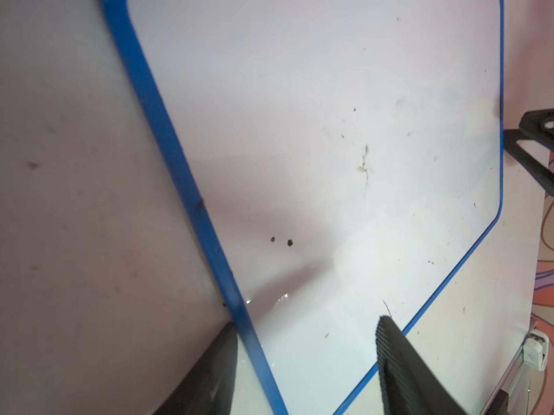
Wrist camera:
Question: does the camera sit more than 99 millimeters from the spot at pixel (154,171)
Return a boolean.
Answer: false

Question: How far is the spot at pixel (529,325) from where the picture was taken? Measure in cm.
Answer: 42.7 centimeters

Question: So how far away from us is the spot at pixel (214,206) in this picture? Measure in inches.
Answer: 3.5 inches

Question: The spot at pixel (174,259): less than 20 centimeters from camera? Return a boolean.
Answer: true

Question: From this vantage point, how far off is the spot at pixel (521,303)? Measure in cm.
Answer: 35.7 centimeters

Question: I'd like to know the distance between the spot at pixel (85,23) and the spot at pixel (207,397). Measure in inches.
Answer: 3.9 inches

